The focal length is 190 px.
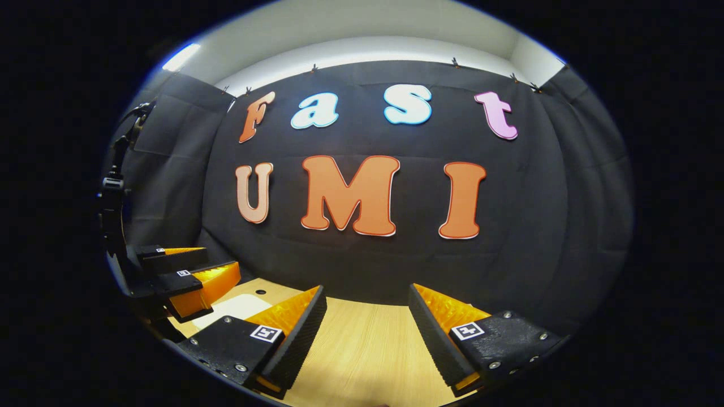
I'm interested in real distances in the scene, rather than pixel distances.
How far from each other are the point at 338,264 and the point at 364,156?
1.525ft

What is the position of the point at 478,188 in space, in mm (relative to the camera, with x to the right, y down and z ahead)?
(395, -81, 533)

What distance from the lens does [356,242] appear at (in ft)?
2.087

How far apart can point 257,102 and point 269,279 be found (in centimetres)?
114.6

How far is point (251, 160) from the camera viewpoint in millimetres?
726

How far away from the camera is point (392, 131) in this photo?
0.587 m

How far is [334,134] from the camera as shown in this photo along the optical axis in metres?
0.635

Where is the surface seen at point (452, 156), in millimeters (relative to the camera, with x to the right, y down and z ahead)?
(301, -203, 546)

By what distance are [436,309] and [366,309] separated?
2.233 feet

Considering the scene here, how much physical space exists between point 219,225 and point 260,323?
103.4cm

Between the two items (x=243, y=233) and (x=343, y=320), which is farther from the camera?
(x=243, y=233)

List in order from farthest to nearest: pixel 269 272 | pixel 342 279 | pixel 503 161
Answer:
pixel 269 272 → pixel 342 279 → pixel 503 161

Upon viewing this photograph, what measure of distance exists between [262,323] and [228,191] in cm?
95.3

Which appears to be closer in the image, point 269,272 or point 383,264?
point 383,264

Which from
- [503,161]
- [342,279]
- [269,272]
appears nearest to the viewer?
[503,161]

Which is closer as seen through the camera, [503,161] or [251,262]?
[503,161]

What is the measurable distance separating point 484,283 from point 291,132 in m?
1.077

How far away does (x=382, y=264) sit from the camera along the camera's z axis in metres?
0.631

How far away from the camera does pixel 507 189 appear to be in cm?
50.8

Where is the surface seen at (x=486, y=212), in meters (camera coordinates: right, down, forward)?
(0.429, 0.012, 0.532)

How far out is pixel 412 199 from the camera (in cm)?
57.9

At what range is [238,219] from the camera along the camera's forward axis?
0.748 m

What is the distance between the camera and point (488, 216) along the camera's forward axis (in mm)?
531
